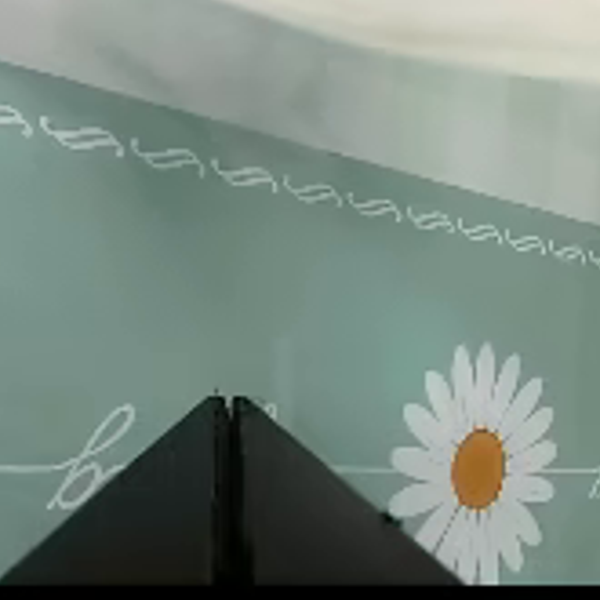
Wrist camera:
Q1. Compared with point (x=78, y=405), is point (x=285, y=52) farther from the camera?
A1. yes

Q2. camera to point (x=158, y=347) longer than camera to point (x=518, y=481)?
A2. no

Q3. If I'm looking through this camera, how far away is point (x=285, y=67)? A rough figure will do.
A3. approx. 355 mm

Q4. What is the distance between the camera and point (x=9, y=350)? A rough figure will do.
A4. approx. 287 mm

Q5. What is the Euclidean distance between point (x=78, y=405) and point (x=9, y=350)? A rough figure will do.
A5. approx. 32 mm

Q6. What depth does the camera see point (x=343, y=78) at? A rough figure will do.
A6. approx. 374 mm

Q7. What's the straight distance from point (x=518, y=481) over to point (x=285, y=52)? A rough figure will do.
A7. approx. 245 mm

Q8. How far would I have to move to get from point (x=343, y=78) to point (x=285, y=67) in a straight line? A rough figure will do.
A8. approx. 31 mm

